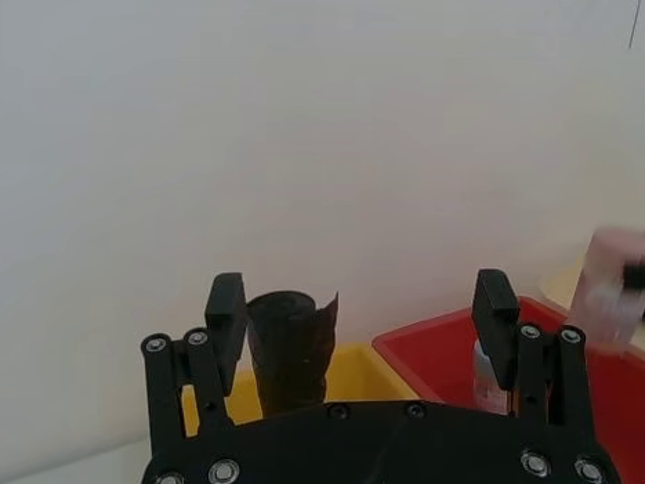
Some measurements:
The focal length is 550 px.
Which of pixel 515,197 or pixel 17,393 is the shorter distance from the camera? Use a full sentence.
Between pixel 515,197 and pixel 17,393, the one that comes first in depth is pixel 17,393.
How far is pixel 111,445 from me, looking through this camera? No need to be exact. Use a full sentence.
From the viewpoint of this photo, pixel 111,445 is 50 cm away.
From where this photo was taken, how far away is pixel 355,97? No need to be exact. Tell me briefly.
The image puts pixel 355,97 at a depth of 49 cm.
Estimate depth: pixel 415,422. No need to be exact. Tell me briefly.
Pixel 415,422 lies at roughly 11 cm from the camera.
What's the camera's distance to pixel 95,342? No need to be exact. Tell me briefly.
Pixel 95,342 has a depth from the camera of 47 cm.
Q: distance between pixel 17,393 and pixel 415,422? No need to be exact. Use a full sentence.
Measured point to point, pixel 17,393 and pixel 415,422 are 45 cm apart.
